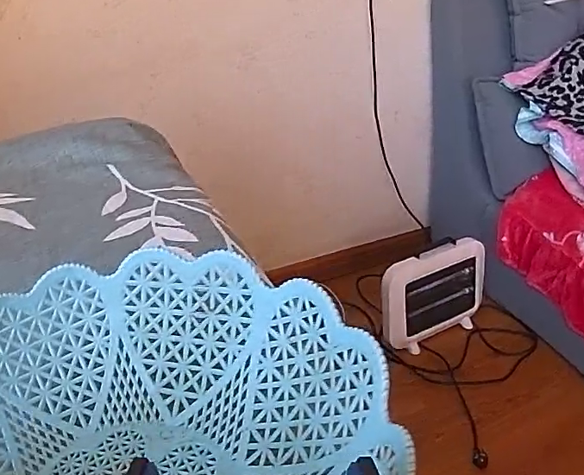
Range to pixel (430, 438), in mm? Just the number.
1077
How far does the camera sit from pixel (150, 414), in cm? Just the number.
22.3
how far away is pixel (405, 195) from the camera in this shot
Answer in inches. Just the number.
63.9
